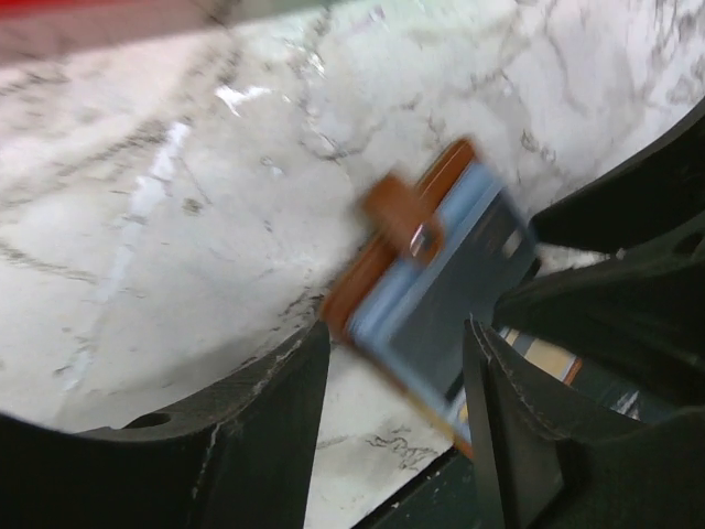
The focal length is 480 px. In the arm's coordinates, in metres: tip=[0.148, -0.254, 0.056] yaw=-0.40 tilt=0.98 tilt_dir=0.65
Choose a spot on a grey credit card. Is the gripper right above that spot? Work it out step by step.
Grey credit card: pixel (411, 314)
Where the gripper would land: (341, 314)
Error right in the image ≈ 0.026 m
Error up in the image ≈ -0.001 m
Image right, in the arm's axes = (cos(yaw), sin(yaw)) = (cos(-0.40), sin(-0.40)) = (0.921, -0.389)
Image up, in the arm's axes = (-sin(yaw), cos(yaw)) = (0.389, 0.921)
Move = error right × image right + error up × image up = 0.026 × (0.921, -0.389) + (-0.001) × (0.389, 0.921) = (0.024, -0.011) m
Target = tip + move = (0.148, -0.254) + (0.024, -0.011) = (0.172, -0.265) m
Distance to move = √(0.024² + (-0.011)²) = 0.026 m
Lined up (within 0.02 m)? 0.026 ≥ 0.02, so no
